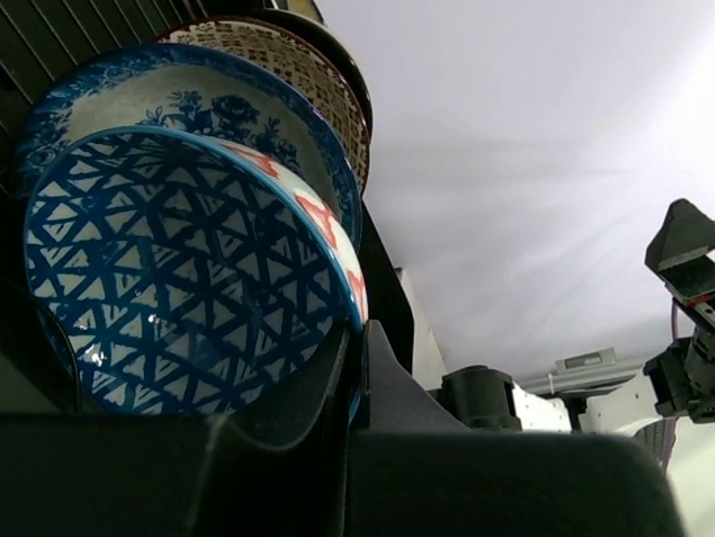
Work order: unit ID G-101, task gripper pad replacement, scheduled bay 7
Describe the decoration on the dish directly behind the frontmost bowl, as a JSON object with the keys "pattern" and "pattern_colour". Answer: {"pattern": "floral", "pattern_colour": "blue"}
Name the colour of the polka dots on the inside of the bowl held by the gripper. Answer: No polka dots; it has whitish triangles on blue.
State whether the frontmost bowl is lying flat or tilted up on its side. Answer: Tilted up on its side
Depth estimate for the red-patterned bowl seen at (186, 279), please. Use inches. Leave out the unit. Answer: 7.5
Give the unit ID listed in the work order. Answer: G-101
